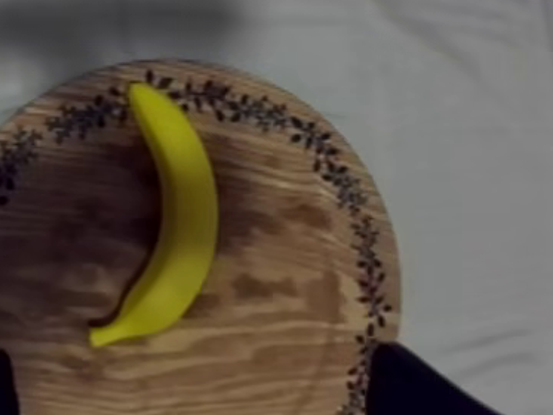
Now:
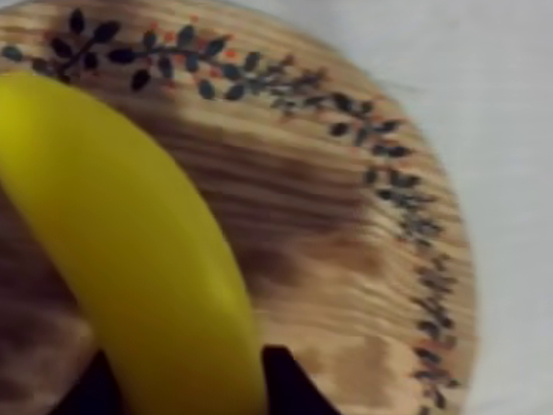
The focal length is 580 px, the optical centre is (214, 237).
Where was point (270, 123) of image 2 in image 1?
[256, 135]
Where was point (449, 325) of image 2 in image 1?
[378, 264]
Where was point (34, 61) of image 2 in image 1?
[126, 96]
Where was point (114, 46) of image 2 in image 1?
[170, 90]
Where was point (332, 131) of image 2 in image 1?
[292, 139]
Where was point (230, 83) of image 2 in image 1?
[233, 112]
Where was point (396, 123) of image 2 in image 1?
[329, 134]
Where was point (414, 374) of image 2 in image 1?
[359, 299]
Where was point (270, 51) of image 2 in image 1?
[254, 93]
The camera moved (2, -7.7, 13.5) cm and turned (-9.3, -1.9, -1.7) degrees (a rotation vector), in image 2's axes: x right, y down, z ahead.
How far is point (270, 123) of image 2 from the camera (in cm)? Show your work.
Match in image 1: (256, 135)
Lens distortion: small
Corrected for the turn = (256, 135) rotated by (9.3, 1.9, 1.7) degrees = (282, 35)
Parallax in y = 35 - 123 = -88 px
Pixels from centre = 35 - 237 = -202 px
Depth = (focal length * move down - pixels from centre * move ahead) / parallax = (580 * (-7.7) - (-202) * 13.5) / (-88) = (-4466 - (-2727)) / (-88) = -1739 / (-88) = 19.8 cm
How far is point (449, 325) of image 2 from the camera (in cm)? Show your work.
Match in image 1: (378, 264)
Lens distortion: too large to triangulate
Estimated depth ≈ 23.6 cm
